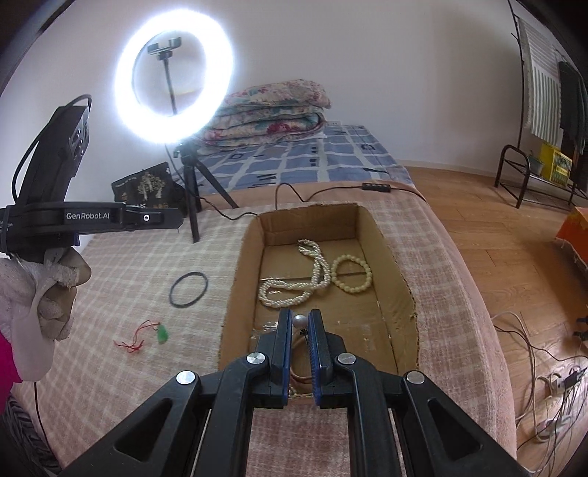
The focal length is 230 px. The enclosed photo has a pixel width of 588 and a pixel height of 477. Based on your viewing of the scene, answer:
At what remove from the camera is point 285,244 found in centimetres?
36.9

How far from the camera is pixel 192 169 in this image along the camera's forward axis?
40.2cm

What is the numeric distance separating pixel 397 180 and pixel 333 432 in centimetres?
60.7

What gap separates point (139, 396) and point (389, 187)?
0.610 m

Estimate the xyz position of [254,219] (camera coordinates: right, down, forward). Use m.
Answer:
(-0.061, -0.053, 0.331)

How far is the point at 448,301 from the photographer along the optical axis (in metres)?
0.237

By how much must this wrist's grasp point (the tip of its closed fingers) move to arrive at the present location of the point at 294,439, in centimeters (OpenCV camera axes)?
(-0.2, 13.5, 3.0)

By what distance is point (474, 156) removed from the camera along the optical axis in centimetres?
127.4

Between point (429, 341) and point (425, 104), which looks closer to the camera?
point (429, 341)

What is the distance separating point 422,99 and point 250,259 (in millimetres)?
1652

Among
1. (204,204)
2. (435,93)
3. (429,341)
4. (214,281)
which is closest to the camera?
(429,341)

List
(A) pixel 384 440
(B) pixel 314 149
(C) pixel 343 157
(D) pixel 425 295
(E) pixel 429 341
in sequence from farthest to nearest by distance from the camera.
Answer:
(B) pixel 314 149, (C) pixel 343 157, (D) pixel 425 295, (E) pixel 429 341, (A) pixel 384 440

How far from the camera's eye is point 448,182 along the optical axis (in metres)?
1.252

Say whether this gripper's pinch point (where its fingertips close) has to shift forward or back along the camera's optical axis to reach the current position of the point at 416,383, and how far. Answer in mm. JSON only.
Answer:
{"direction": "back", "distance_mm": 73}

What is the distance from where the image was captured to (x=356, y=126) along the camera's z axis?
126.8 cm

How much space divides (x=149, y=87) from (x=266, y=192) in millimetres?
873

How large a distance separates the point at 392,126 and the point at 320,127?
2.287 feet

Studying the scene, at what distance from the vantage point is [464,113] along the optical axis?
1.073m

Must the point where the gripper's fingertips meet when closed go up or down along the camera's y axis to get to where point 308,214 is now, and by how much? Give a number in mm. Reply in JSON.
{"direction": "up", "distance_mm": 99}

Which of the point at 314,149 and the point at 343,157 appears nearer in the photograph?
the point at 343,157

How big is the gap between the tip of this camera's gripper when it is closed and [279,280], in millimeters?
184

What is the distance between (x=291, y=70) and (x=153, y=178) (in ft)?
4.150

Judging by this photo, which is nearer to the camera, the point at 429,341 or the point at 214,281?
the point at 429,341

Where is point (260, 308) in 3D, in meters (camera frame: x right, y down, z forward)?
(-0.045, 0.067, 0.280)

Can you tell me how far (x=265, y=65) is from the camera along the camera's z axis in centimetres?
110.4

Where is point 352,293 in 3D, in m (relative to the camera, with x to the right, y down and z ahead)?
(0.072, 0.049, 0.280)

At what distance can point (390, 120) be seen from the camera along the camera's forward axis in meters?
1.279
